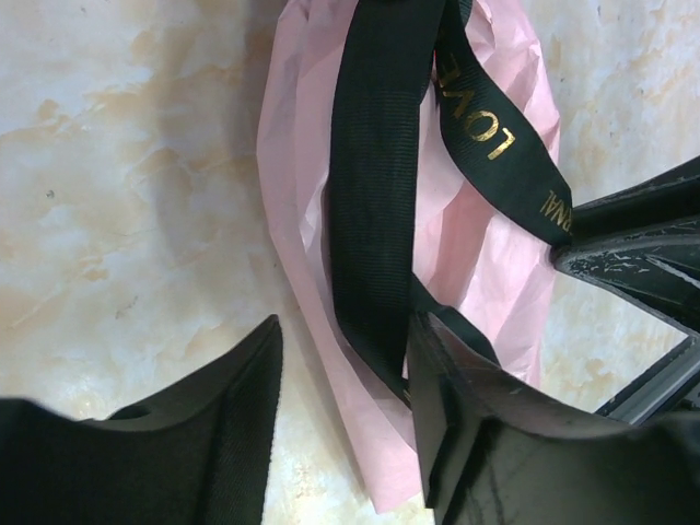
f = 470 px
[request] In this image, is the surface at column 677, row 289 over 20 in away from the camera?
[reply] No.
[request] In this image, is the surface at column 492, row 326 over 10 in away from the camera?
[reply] No.
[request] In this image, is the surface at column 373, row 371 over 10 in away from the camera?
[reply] No.
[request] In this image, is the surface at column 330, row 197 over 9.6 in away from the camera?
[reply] No.
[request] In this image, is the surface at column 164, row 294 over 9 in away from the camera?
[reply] No.
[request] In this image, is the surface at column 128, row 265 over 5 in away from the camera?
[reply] Yes.
